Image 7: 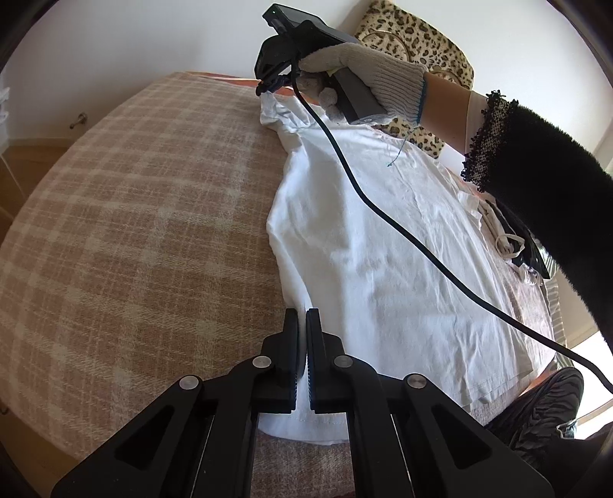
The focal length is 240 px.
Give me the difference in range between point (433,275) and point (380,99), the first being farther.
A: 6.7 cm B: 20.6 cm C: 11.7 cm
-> A: 6.7 cm
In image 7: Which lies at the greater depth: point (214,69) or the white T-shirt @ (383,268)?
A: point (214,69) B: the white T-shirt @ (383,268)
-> A: point (214,69)
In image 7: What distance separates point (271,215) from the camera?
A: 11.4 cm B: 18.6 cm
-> B: 18.6 cm
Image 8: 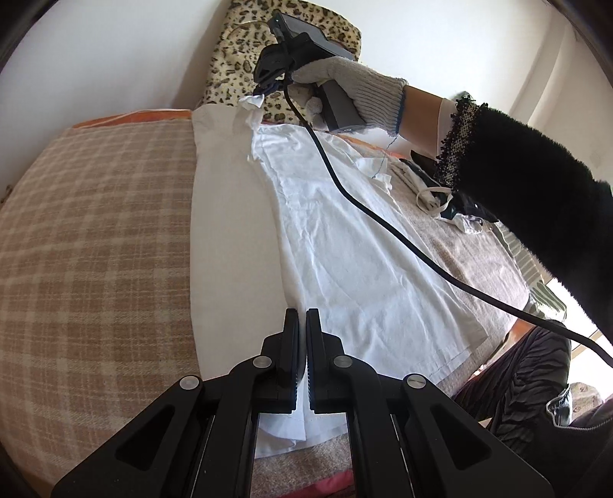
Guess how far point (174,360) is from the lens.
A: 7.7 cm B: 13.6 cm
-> B: 13.6 cm
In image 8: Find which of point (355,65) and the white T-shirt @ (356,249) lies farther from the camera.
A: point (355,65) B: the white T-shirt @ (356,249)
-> B: the white T-shirt @ (356,249)
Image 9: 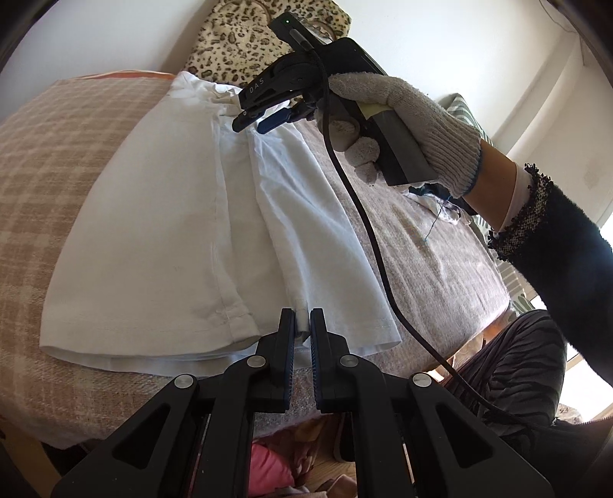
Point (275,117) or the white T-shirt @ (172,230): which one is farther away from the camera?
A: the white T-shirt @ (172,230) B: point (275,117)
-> B: point (275,117)
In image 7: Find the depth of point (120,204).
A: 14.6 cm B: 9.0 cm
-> A: 14.6 cm
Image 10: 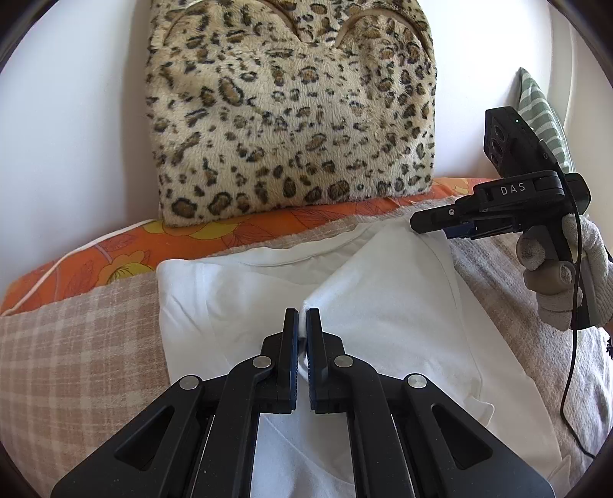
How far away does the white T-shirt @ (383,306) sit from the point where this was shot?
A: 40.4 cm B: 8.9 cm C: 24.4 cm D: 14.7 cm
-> D: 14.7 cm
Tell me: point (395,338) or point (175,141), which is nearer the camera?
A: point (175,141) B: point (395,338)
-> B: point (395,338)
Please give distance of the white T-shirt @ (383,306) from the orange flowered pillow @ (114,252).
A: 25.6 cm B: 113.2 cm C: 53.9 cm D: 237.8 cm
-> A: 25.6 cm
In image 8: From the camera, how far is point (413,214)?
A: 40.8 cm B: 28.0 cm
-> A: 40.8 cm
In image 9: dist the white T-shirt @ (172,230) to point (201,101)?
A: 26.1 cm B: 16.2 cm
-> A: 26.1 cm
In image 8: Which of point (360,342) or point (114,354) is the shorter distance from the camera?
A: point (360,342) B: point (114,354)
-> B: point (114,354)
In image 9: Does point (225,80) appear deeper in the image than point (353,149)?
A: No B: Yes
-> B: Yes
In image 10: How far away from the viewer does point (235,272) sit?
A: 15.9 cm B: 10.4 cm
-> A: 15.9 cm
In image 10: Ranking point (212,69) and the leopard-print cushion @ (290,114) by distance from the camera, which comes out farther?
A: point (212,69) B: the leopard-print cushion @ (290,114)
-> B: the leopard-print cushion @ (290,114)
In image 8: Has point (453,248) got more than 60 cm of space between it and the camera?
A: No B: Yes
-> A: No
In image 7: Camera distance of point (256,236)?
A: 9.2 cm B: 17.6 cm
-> B: 17.6 cm
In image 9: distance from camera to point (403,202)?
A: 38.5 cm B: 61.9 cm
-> A: 38.5 cm
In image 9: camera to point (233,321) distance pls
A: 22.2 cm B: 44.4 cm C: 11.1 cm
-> C: 11.1 cm
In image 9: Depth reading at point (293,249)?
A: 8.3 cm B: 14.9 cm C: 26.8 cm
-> B: 14.9 cm
